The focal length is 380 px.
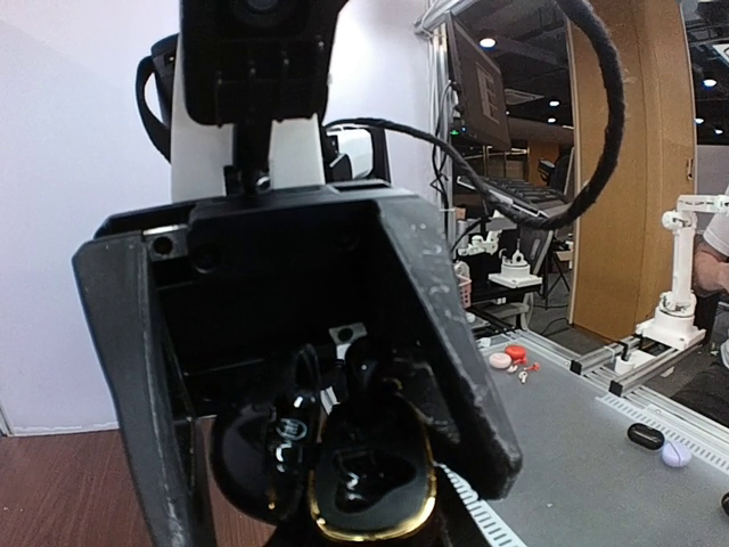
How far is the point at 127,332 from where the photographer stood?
6.4 centimetres

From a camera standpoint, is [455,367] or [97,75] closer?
[455,367]

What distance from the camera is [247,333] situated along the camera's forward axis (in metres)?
0.115

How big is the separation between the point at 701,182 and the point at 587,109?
1.107 meters

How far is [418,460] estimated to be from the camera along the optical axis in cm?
7.4

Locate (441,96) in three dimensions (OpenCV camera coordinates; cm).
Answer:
(13.3, -37.9, 69.8)

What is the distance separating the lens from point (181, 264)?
99 millimetres

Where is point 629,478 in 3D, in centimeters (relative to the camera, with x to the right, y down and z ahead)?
(36.0, 27.3, 41.3)

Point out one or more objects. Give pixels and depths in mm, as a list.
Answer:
- open black charging case (370,479): 70 mm

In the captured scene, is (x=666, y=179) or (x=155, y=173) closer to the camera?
(x=155, y=173)

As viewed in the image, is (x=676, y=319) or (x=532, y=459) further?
(x=676, y=319)

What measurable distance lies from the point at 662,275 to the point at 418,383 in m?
2.831

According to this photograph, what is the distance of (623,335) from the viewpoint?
238.3cm

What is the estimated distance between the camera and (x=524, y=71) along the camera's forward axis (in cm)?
394.9

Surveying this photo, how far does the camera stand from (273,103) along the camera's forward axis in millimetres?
80

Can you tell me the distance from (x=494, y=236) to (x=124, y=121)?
1165mm

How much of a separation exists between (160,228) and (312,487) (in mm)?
80

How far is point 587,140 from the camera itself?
97.09 inches
